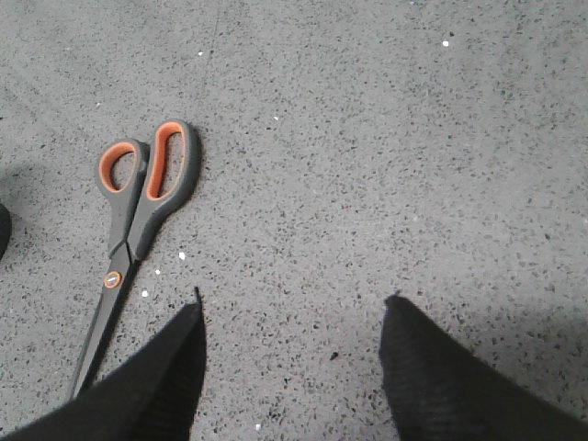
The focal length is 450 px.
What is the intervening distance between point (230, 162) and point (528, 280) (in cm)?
19.1

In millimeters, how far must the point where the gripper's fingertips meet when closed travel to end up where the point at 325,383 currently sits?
117

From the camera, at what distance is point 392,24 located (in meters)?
0.322

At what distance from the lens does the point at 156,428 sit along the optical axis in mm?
75

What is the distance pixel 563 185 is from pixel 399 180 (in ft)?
0.271

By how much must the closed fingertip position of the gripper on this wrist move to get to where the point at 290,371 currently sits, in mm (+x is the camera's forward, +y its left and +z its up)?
(111, 4, -49)

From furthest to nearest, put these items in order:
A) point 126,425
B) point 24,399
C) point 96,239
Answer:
point 96,239 > point 24,399 > point 126,425

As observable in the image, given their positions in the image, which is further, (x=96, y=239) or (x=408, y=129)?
(x=96, y=239)

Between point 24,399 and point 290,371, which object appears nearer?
point 290,371

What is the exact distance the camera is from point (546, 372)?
0.197 meters

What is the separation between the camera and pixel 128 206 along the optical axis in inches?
11.66

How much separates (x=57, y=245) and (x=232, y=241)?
0.133 m

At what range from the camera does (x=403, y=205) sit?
253 millimetres

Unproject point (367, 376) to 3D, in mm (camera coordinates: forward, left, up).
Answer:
(217, -34, -79)

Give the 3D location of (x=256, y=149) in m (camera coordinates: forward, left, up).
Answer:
(0.303, 0.027, 0.042)

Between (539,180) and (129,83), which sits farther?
(129,83)

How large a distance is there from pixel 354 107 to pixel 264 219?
96 millimetres

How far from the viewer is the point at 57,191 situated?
1.113 ft

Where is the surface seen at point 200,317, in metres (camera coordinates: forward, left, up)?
(0.107, 0.023, -0.025)

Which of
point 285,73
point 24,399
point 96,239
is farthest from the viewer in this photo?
point 285,73

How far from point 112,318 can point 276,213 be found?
0.381 feet

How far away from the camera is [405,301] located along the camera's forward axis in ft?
0.356

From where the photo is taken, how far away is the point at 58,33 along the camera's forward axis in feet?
1.462

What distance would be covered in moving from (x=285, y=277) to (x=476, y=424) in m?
0.193

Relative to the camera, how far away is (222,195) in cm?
29.3

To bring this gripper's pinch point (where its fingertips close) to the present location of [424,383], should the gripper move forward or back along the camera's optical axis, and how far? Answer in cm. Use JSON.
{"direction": "back", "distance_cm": 3.3}

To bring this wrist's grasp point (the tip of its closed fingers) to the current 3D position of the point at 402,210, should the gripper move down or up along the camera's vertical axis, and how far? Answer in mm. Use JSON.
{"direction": "up", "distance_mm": 32}
